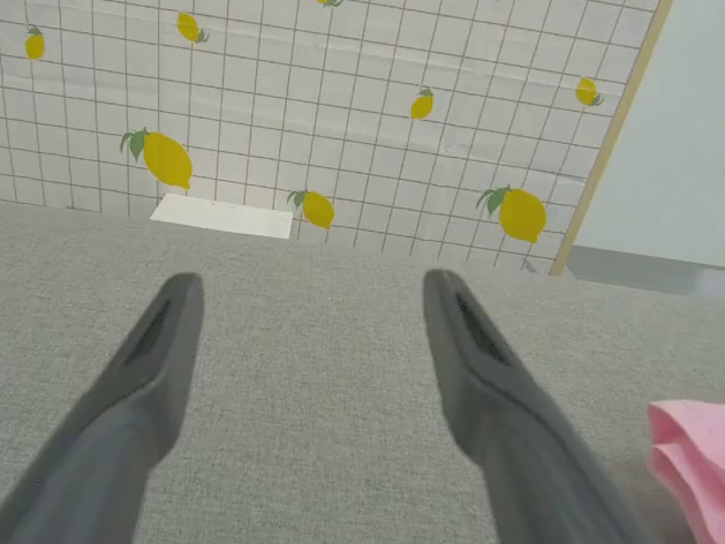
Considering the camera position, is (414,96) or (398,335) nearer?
(398,335)

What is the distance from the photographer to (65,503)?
0.201 ft

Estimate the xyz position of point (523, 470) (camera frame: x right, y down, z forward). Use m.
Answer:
(0.020, 0.025, 0.074)

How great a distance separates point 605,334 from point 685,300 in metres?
0.133

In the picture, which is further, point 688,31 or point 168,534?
point 688,31

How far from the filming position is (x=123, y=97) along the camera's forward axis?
2.692 ft

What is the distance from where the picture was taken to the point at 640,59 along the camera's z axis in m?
0.837

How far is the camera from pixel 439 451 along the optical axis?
0.871 ft

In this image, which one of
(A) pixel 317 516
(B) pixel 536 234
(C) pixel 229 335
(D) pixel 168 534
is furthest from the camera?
(B) pixel 536 234

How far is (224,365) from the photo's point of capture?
11.16 inches

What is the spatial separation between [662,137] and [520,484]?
1166 millimetres

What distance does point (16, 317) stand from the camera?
0.287 meters

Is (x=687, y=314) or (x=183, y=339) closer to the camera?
(x=183, y=339)

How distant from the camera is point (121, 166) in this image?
34.74 inches

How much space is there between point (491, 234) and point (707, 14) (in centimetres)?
50.7

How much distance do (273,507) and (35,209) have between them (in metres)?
0.330

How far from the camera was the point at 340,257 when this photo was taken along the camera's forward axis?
42.5 cm

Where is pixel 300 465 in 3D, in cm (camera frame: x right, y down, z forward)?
(-2.7, 8.3, 24.3)

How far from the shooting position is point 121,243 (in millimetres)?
376

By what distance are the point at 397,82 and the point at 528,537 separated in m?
0.826

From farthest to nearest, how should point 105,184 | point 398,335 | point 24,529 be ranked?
point 105,184
point 398,335
point 24,529

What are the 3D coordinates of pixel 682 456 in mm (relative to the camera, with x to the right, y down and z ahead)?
(118, 69, 224)

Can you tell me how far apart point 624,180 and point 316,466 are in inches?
41.33
